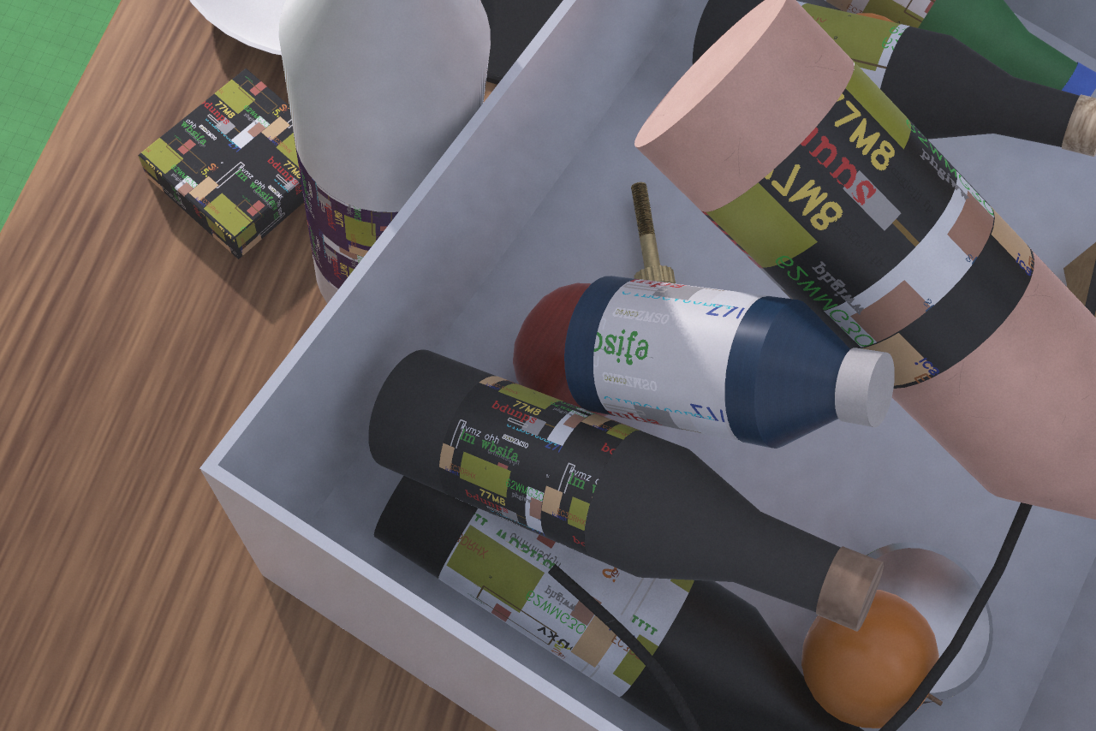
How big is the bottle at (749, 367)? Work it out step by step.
Physical span ≈ 13.7 cm
Endpoints: (566, 337), (892, 391)
Span in pixels = √((892 - 566)² + (391 - 337)²) = 330 px
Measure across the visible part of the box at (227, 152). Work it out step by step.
Physical span ≈ 8.3 cm
Endpoints: (191, 111), (285, 217)
Span in pixels = √((285 - 191)² + (217 - 111)²) = 142 px
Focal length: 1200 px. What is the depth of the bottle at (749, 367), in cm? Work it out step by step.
Distance = focal length × physical span / span in pixels = 1200 × 13.7 / 330 = 49.8 cm
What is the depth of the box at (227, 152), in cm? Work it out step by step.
Distance = focal length × physical span / span in pixels = 1200 × 8.3 / 142 = 70.1 cm
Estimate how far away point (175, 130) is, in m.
0.70
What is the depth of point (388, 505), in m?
0.60
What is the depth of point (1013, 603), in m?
0.69
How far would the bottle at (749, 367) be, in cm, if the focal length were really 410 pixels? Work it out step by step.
Distance = focal length × physical span / span in pixels = 410 × 13.7 / 330 = 17.0 cm
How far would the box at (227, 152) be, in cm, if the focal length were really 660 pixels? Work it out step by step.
Distance = focal length × physical span / span in pixels = 660 × 8.3 / 142 = 38.6 cm
